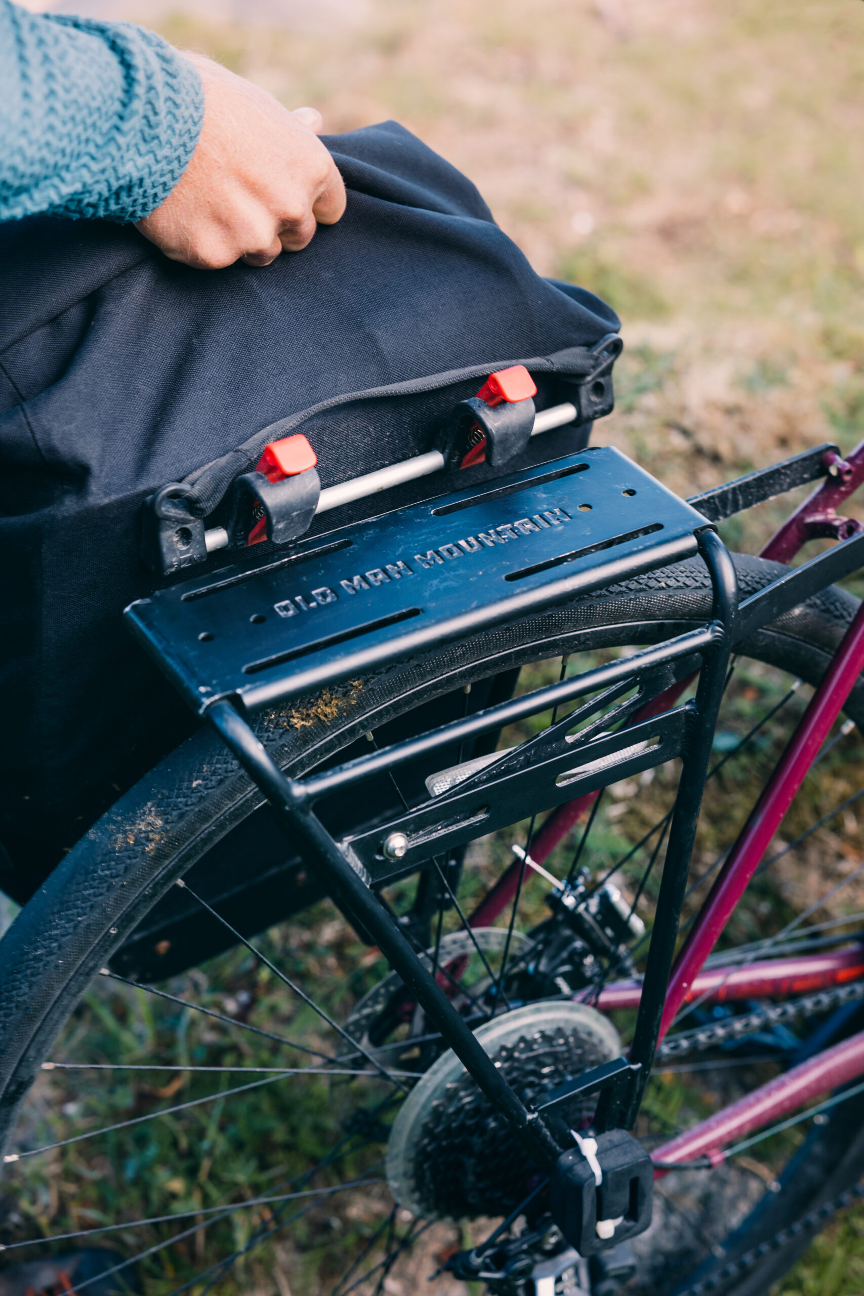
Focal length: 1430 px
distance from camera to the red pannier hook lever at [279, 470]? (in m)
About 0.695 meters

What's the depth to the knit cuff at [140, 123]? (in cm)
About 66.7 centimeters

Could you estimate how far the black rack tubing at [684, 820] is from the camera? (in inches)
About 30.6 inches

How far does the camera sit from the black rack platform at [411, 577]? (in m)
About 0.726 meters

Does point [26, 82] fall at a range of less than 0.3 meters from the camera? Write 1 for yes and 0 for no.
0

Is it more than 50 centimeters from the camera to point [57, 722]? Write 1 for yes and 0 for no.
1

